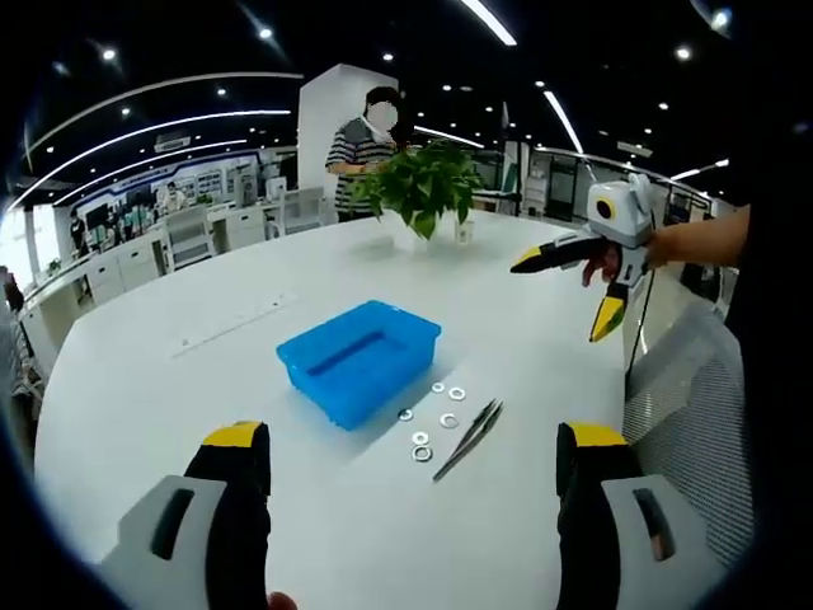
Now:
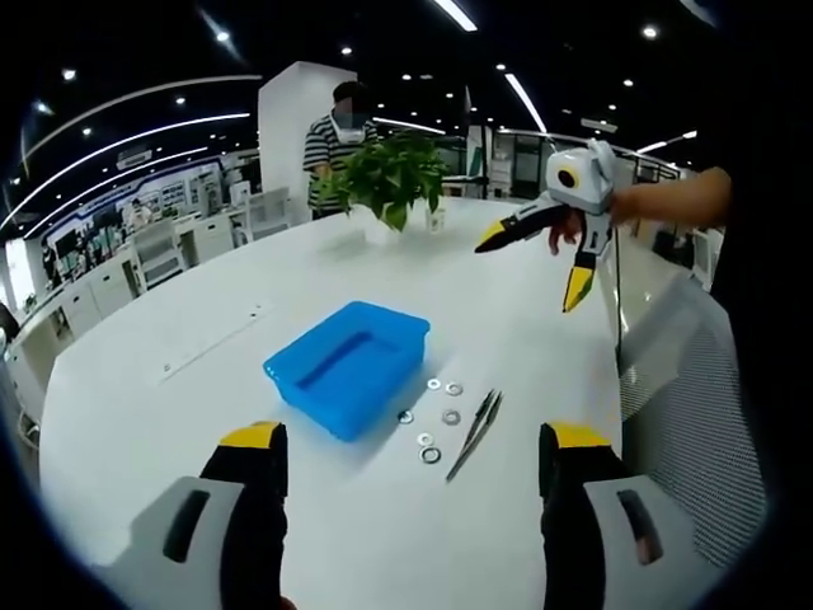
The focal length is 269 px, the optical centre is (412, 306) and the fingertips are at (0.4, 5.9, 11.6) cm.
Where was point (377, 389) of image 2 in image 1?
[382, 385]
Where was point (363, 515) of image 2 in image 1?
[350, 502]
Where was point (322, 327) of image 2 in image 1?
[337, 320]
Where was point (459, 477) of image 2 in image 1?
[448, 478]
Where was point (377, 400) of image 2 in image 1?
[381, 396]
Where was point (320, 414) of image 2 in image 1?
[326, 402]
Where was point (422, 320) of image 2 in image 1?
[434, 324]
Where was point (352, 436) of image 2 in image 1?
[353, 426]
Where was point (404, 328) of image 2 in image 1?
[416, 330]
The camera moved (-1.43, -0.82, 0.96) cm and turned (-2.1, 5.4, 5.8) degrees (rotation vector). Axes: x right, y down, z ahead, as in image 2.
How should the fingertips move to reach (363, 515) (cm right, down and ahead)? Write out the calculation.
Match in image 1: (350, 502)
Lens distortion: too large to triangulate
Estimated depth ~ 16.8 cm
Right of the camera ~ -4.0 cm
Down from the camera ~ 17.0 cm
Offset = (right, down, depth) - fingertips = (-4.0, 17.0, 16.8) - (0.4, 5.9, 11.6) = (-4.4, 11.1, 5.2) cm
Is that point where the fingertips would close? no
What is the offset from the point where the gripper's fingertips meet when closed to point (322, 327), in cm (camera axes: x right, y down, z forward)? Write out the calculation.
Match in image 1: (337, 320)
Lens distortion: too large to triangulate
Estimated depth ~ 32.0 cm
Right of the camera ~ -11.2 cm
Down from the camera ~ 2.6 cm
Offset = (right, down, depth) - fingertips = (-11.2, 2.6, 32.0) - (0.4, 5.9, 11.6) = (-11.6, -3.3, 20.4) cm
Is that point where the fingertips would close? no
